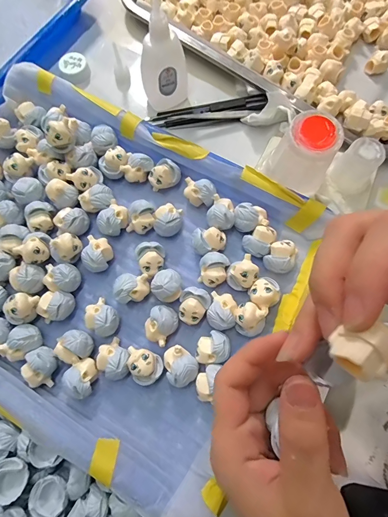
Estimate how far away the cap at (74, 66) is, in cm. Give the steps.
Endpoints: (58, 68), (89, 68)
Actual span ≈ 3.2 cm
Span in the image = 89 − 58 = 31 px
Focal length ≈ 310 px
Distance from the camera = focal length × actual span / span in the image = 310 × 3.2 / 31 = 32.0 cm
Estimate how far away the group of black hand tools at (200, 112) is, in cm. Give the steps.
Endpoints: (147, 122), (267, 98)
Actual span ≈ 12.2 cm
Span in the image = √((267 − 147)² + (122 − 98)²) = 122 px
Distance from the camera = focal length × actual span / span in the image = 310 × 12.2 / 122 = 31.0 cm
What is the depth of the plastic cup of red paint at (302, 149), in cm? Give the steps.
Endpoints: (325, 114), (285, 187)
Actual span ≈ 6.7 cm
Span in the image = √((325 − 285)² + (187 − 114)²) = 83 px
Distance from the camera = focal length × actual span / span in the image = 310 × 6.7 / 83 = 25.0 cm
